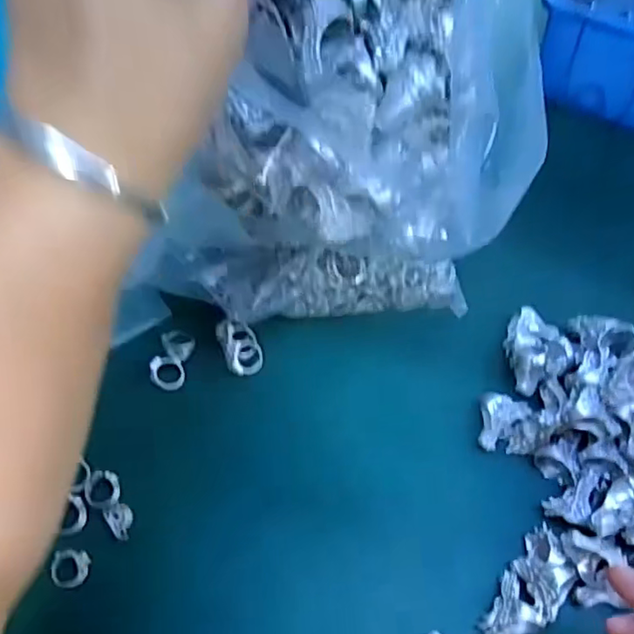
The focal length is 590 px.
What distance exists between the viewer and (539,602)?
11.88 inches

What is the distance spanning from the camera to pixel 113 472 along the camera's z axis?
1.251 feet

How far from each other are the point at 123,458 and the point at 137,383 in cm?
5.1

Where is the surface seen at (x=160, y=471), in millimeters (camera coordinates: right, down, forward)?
(-101, 105, 389)

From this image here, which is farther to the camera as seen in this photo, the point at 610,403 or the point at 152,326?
the point at 152,326

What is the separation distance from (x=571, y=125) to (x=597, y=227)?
0.335 ft

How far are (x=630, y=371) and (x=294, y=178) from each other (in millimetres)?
236

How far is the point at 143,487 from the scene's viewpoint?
0.382m

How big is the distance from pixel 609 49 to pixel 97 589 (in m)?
0.523

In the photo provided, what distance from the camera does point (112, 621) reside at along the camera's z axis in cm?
34.2

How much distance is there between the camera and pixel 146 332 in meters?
0.431

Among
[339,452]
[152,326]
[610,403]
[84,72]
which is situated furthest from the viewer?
[152,326]

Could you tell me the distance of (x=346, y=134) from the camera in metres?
0.292

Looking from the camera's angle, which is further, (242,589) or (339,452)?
(339,452)

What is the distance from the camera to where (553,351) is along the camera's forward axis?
1.288ft

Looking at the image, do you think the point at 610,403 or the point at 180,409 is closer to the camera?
the point at 610,403

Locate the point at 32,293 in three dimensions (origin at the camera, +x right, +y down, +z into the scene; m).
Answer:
(-0.085, -0.003, 0.202)

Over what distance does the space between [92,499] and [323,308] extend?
7.56 inches

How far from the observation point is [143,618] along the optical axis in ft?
1.129

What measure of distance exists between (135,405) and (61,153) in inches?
9.05

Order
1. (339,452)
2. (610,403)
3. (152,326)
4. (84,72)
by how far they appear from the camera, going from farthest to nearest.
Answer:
(152,326)
(339,452)
(610,403)
(84,72)

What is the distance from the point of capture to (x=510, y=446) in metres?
0.366

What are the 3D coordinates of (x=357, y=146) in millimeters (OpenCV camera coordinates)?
(22, -73, 297)
